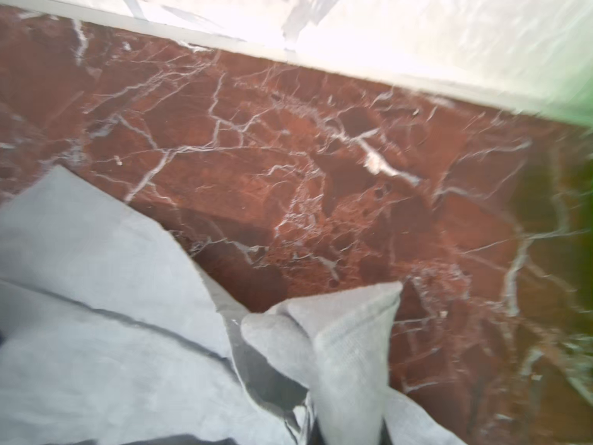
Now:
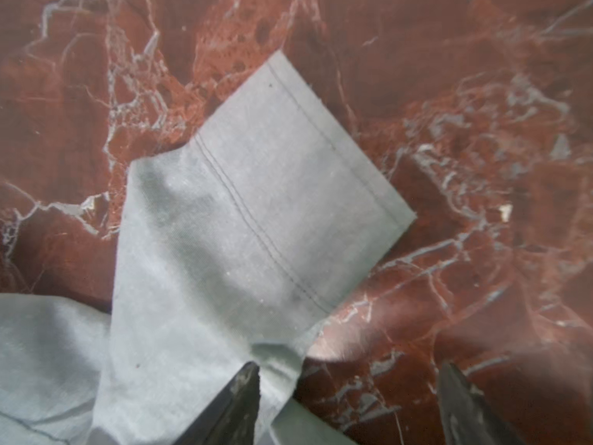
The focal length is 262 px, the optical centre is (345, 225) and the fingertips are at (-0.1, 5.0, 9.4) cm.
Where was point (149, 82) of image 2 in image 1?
[311, 210]
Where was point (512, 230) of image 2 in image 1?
[445, 322]
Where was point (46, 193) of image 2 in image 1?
[233, 235]
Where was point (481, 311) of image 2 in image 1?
[428, 356]
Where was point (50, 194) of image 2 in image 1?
[234, 236]
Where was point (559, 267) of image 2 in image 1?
[461, 344]
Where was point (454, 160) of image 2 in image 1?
[428, 286]
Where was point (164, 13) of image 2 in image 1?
[328, 189]
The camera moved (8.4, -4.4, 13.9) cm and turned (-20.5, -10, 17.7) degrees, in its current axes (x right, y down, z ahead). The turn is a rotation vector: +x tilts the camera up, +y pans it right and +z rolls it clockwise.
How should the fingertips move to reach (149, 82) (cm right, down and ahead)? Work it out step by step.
Same point in image 1: (311, 210)
Lens distortion: small
With the camera's turn undone = (311, 210) rotated by (20.5, 10, -17.7) degrees = (337, 117)
Disparity in x = 337 - 149 = 188 px
Pixels from centre = 337 - 345 = -8 px
Depth = (focal length * move right - pixels from centre * move ahead) / disparity = (262 * 8.4 - (-8) * 13.9) / 188 = (2200.8 - (-111.2)) / 188 = 2312 / 188 = 12.3 cm
Right of the camera ~ -9.2 cm
Down from the camera ~ -6.3 cm
Offset = (right, down, depth) - fingertips = (-9.2, -6.3, 12.3) - (-0.1, 5.0, 9.4) = (-9.1, -11.3, 2.9) cm
Between the fingers? no
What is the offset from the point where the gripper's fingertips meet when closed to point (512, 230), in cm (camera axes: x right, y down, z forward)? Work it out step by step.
Same point in image 1: (445, 322)
Lens distortion: small, but non-square pixels can throw off triangulation
Depth ~ 10.7 cm
Right of the camera = (x - centre x) * depth / focal length = (512 - 345) * 10.7 / 262 = 6.8 cm
Down from the camera = (y - centre y) * depth / focal length = (230 - 225) * 10.7 / 262 = 0.2 cm
Offset = (right, down, depth) - fingertips = (6.8, 0.2, 10.7) - (-0.1, 5.0, 9.4) = (6.9, -4.8, 1.3) cm
Between the fingers? no
